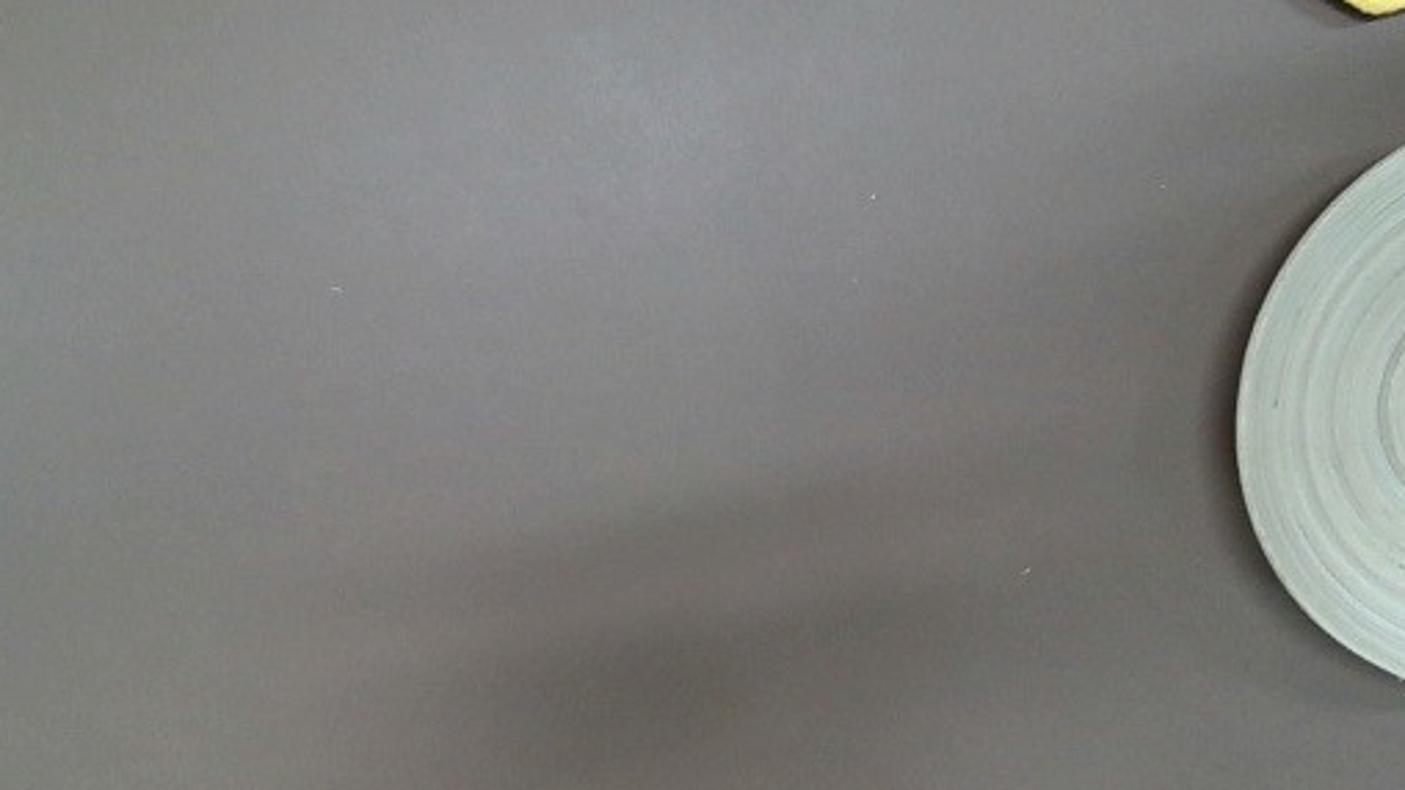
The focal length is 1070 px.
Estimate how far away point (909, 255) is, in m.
0.547
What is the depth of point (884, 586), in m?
0.569
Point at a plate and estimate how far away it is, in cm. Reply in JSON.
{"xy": [1381, 368], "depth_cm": 52.8}
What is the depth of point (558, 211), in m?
0.548
